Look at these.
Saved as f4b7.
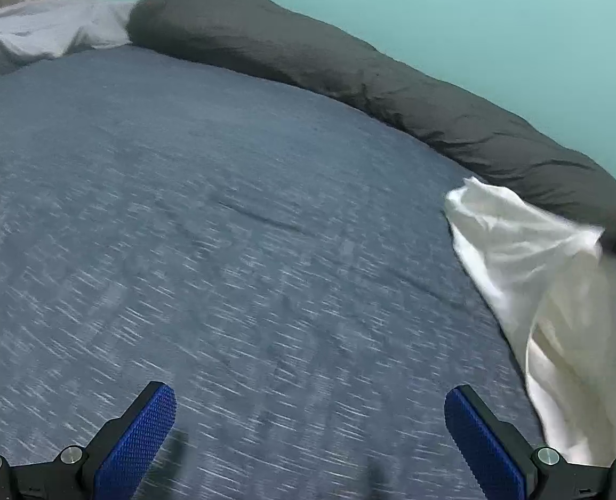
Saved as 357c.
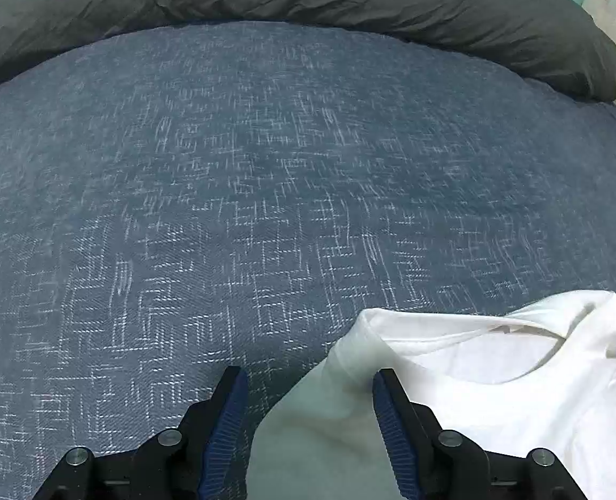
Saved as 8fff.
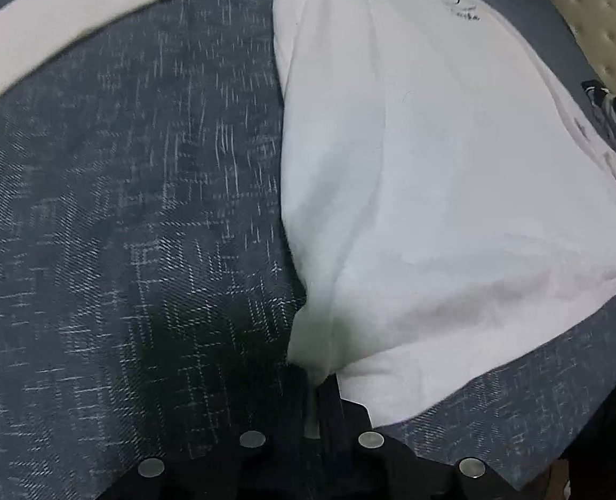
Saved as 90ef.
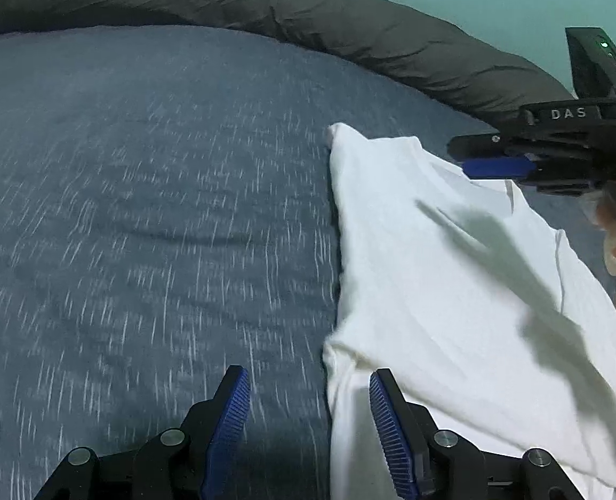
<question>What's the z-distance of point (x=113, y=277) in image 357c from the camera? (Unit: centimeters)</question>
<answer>Approximately 14.8 cm.</answer>
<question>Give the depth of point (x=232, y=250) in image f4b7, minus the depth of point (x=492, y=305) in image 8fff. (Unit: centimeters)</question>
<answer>9.7 cm.</answer>
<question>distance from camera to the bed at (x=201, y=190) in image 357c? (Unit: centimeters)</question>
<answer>Approximately 19.0 cm.</answer>
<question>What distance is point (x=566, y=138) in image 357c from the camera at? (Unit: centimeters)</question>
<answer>Approximately 36.2 cm.</answer>
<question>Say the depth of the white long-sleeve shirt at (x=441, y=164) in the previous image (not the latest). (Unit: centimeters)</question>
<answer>Approximately 20.2 cm.</answer>
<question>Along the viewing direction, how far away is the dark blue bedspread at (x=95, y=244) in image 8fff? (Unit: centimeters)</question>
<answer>Approximately 11.6 cm.</answer>
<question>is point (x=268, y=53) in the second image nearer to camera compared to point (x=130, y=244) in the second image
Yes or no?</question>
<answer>No.</answer>
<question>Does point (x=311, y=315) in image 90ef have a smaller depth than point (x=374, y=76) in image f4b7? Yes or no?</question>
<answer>Yes.</answer>
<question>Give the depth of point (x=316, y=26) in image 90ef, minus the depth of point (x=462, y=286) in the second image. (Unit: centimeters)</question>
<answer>46.9 cm.</answer>
